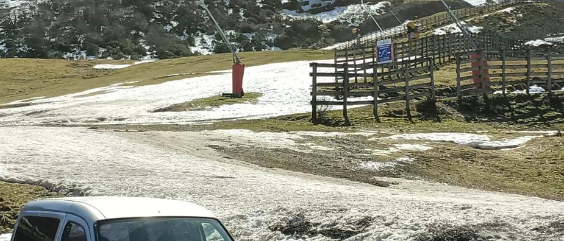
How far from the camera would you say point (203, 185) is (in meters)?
13.0

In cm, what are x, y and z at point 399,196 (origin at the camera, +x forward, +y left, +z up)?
(1187, -194, -125)

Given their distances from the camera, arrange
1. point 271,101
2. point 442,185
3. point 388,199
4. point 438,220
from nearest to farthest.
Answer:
point 438,220 < point 388,199 < point 442,185 < point 271,101

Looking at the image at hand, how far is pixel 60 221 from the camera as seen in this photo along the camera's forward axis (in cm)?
636

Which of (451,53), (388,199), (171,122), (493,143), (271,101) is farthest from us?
(451,53)

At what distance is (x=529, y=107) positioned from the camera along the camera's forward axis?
27.5 metres

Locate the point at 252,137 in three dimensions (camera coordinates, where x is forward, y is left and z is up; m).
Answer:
(21.62, 0.89, -0.52)

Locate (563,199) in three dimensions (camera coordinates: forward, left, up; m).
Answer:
(13.85, -5.46, -1.54)

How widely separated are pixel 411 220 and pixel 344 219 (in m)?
0.96

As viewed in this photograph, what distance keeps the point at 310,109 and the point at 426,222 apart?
853 inches

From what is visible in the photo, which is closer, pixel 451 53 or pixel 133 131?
pixel 133 131

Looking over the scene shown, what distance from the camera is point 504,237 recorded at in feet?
26.2

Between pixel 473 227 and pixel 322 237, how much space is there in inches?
73.4

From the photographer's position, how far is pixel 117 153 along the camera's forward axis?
17.6m

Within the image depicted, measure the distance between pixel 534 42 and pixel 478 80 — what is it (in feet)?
117

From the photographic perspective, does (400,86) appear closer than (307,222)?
No

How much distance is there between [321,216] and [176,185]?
12.8 ft

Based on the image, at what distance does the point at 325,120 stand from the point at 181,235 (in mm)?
20615

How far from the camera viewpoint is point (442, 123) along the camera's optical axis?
25346mm

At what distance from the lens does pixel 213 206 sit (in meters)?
11.2

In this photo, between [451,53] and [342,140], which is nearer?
[342,140]

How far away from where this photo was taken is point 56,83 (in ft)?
180

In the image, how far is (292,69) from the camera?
5079 cm
